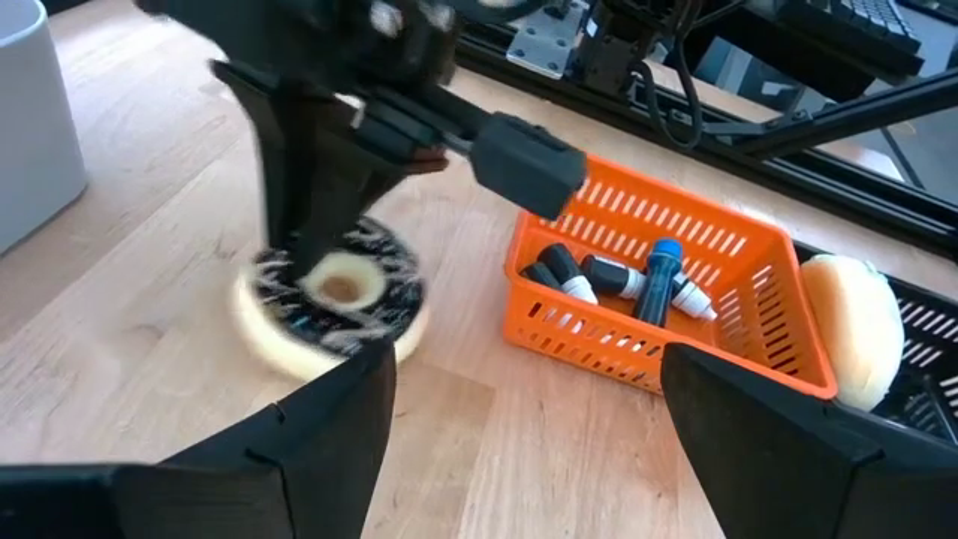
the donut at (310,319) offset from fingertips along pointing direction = 8cm
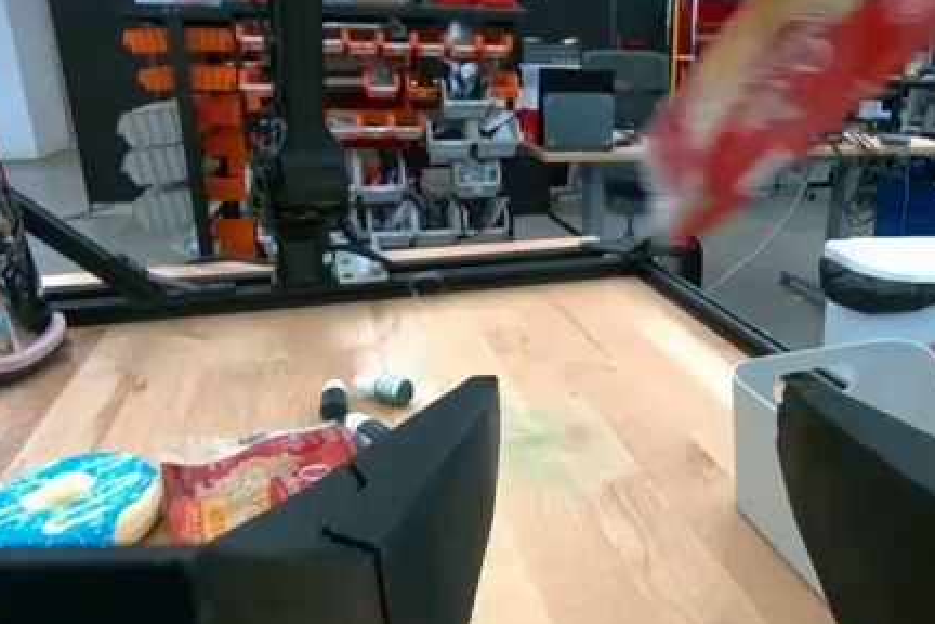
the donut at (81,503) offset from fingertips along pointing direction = 19cm
